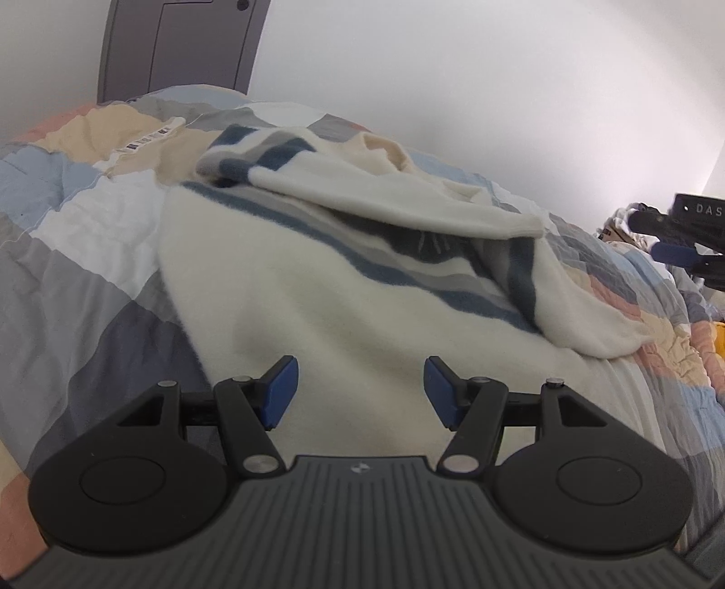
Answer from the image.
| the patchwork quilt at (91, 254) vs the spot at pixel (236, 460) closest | The spot at pixel (236, 460). |
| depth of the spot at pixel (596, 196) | 44.7 in. |
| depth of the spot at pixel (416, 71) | 39.9 in. |
